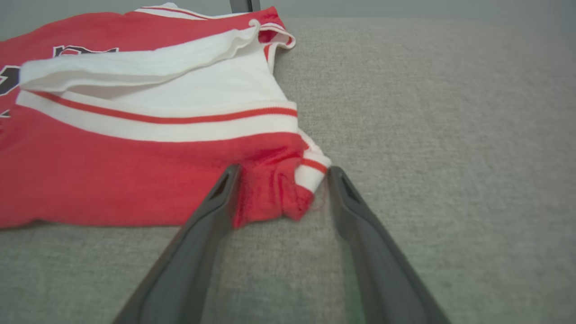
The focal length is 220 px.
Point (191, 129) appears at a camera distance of 109 millimeters.
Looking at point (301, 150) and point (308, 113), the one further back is point (308, 113).
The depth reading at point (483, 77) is 148 millimeters.
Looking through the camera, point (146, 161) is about 103 millimeters away.
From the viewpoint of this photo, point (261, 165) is 99 millimeters away.
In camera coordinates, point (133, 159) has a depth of 103 millimeters.
